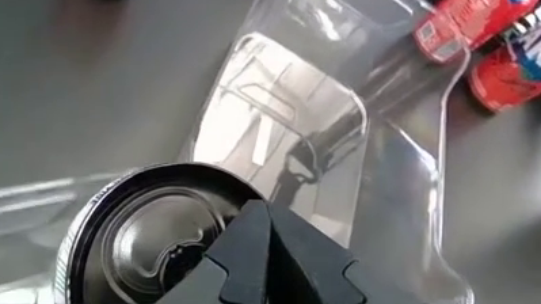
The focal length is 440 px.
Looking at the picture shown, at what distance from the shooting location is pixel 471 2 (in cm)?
42.7

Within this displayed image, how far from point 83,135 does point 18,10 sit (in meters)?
0.09

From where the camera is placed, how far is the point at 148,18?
0.946ft

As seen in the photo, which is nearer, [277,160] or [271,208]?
[271,208]

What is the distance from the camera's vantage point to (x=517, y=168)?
42.3cm

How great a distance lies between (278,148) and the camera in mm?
305

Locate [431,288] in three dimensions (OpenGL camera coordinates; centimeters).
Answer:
(11.4, -9.7, -32.7)

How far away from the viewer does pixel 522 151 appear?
43.7 centimetres

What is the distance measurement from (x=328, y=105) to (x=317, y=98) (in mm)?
10

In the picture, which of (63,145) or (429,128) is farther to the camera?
(429,128)

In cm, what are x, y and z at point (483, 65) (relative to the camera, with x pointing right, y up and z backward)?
(20.2, 8.3, -44.1)

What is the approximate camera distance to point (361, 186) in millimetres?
329

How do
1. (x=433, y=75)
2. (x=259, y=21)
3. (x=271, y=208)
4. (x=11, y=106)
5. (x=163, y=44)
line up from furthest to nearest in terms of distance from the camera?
(x=433, y=75)
(x=259, y=21)
(x=163, y=44)
(x=11, y=106)
(x=271, y=208)

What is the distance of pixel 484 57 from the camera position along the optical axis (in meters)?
0.45

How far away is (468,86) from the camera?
1.424ft

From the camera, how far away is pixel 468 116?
0.42 m

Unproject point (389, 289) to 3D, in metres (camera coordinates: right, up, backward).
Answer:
(0.017, -0.020, -0.067)

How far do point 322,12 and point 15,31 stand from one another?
0.777ft

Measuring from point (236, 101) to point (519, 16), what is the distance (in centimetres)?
29.0

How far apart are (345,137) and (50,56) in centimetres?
21.1

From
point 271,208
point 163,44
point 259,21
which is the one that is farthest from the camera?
point 259,21

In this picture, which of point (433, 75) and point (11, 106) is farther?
point (433, 75)

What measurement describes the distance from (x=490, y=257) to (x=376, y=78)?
16.9 cm
